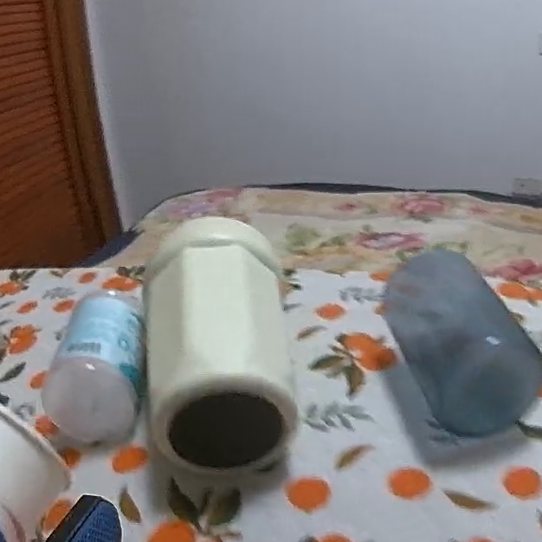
(1) will need to grip the blue tumbler located at x=476, y=366, how wide is it
[centimetres] A rough figure will do. Digits only.
Solution: 6
(2) So how far away from us is the blue tumbler located at x=476, y=366 in this picture in centimetres? A rough figure will do. Digits only.
Solution: 25
